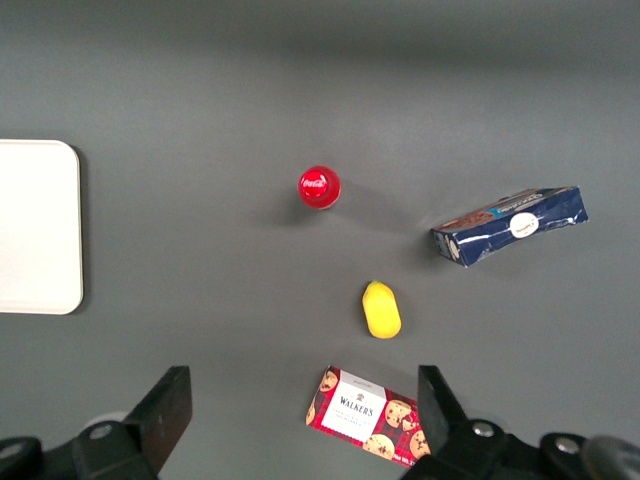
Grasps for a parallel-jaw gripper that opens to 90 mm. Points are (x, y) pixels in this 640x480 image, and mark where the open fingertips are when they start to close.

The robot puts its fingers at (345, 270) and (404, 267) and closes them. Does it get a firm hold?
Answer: No

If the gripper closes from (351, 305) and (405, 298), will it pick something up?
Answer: Yes

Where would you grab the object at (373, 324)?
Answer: [[358, 313], [401, 303]]

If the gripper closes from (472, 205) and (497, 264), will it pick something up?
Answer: Yes

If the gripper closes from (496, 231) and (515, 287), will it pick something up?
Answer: No

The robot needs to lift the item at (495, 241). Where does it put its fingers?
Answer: [[504, 195], [515, 254]]

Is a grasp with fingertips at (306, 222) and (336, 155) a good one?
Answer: Yes

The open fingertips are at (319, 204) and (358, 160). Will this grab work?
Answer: No

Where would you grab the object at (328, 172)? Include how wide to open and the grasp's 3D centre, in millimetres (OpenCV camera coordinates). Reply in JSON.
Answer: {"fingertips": [[297, 208], [338, 166]], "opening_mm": 63, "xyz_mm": [-7, -58, 419]}

